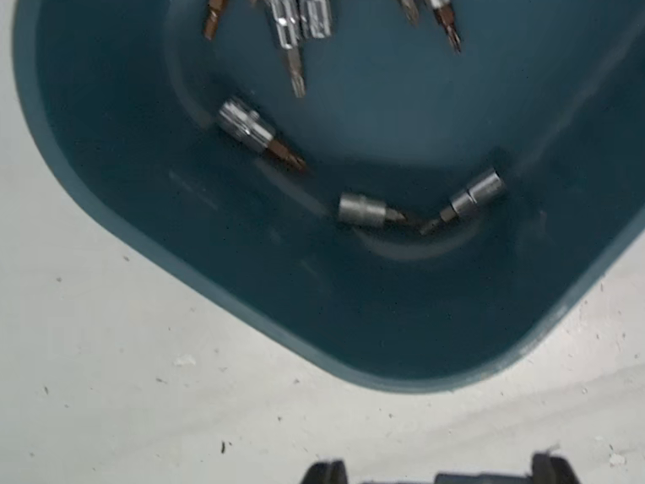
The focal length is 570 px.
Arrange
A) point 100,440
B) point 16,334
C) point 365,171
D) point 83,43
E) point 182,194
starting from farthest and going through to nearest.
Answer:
point 100,440 > point 16,334 > point 365,171 > point 182,194 > point 83,43

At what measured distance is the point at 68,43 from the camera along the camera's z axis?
0.539 feet

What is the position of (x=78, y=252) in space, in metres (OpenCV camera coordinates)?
(-0.093, 0.002, 0.245)

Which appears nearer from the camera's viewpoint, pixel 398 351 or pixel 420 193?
pixel 398 351

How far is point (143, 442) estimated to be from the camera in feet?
0.93

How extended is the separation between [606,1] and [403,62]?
0.08m

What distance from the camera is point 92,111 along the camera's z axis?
176 millimetres

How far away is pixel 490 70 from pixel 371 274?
84mm

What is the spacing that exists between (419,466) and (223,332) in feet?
0.36

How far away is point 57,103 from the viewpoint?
0.532 ft

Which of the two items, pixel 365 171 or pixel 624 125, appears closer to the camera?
pixel 624 125

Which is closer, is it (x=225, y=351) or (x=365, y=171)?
(x=365, y=171)

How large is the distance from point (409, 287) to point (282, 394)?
8.5 cm

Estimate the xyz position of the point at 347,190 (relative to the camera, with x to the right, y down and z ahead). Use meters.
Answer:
(0.011, -0.019, 0.221)

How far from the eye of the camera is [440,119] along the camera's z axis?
0.21 meters

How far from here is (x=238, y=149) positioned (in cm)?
21.5

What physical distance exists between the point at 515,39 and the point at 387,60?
0.156 ft

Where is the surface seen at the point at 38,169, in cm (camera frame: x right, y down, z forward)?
(-10.3, -2.7, 23.1)

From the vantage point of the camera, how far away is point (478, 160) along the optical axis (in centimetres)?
21.2

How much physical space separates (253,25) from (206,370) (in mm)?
140

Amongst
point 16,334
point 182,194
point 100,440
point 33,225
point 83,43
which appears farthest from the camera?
point 100,440

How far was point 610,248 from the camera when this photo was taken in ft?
0.51

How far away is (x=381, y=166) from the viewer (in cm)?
21.6
